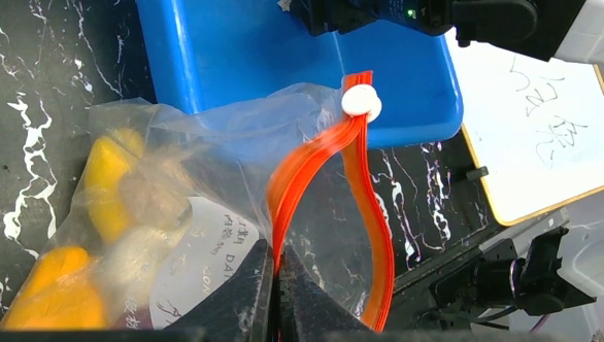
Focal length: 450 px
point (519, 193) depth: 63.6 cm
farther from lens, point (443, 260) or point (439, 47): Point (443, 260)
depth of point (131, 36): 40.9 cm
